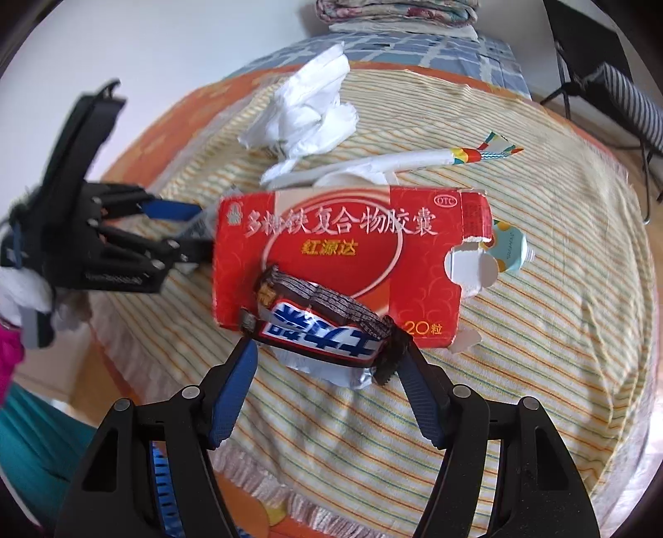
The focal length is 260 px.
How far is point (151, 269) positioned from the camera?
0.12 metres

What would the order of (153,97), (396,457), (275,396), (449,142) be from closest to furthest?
1. (396,457)
2. (275,396)
3. (449,142)
4. (153,97)

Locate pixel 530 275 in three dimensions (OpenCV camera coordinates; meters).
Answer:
(0.137, 0.000, 0.131)

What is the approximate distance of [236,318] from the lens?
13.5 cm

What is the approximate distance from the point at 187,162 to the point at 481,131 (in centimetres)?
35.3

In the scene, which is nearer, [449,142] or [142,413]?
[142,413]

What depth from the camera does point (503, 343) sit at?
0.387 feet

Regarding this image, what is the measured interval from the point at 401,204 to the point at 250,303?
0.09m

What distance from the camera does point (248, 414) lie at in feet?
0.43

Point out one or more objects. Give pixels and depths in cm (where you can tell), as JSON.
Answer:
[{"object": "dark candy-bar wrapper", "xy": [318, 326], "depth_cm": 11.2}, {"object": "small teal tube", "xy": [508, 246], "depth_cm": 13.4}, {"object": "black chair", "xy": [613, 82]}, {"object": "torn red medicine box", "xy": [344, 239], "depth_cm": 12.1}]

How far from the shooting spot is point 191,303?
0.17 metres

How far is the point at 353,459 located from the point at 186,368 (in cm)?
12.6

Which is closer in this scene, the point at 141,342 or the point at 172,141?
the point at 141,342

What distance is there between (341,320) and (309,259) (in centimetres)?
3.5

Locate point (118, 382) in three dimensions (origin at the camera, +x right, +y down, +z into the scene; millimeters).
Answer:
(-195, 100, 164)

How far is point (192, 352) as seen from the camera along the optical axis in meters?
0.16

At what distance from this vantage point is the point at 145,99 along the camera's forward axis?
20.53 inches

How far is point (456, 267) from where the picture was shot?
109 mm
